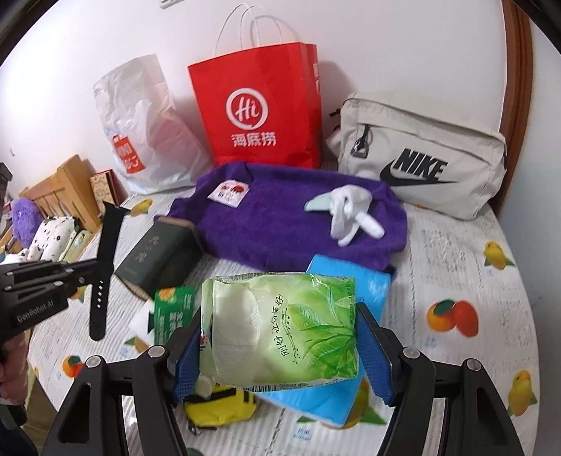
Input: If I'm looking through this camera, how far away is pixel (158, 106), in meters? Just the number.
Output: 0.380
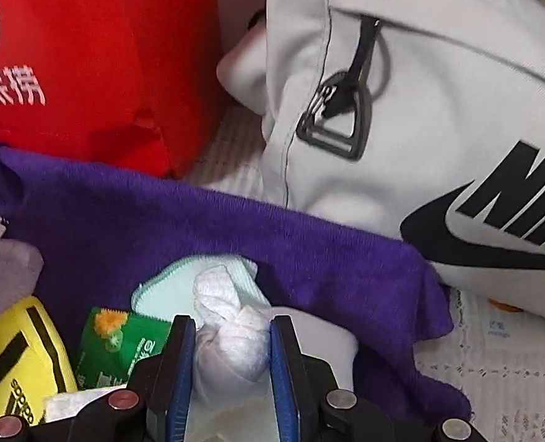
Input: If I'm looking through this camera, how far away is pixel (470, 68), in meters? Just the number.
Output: 0.128
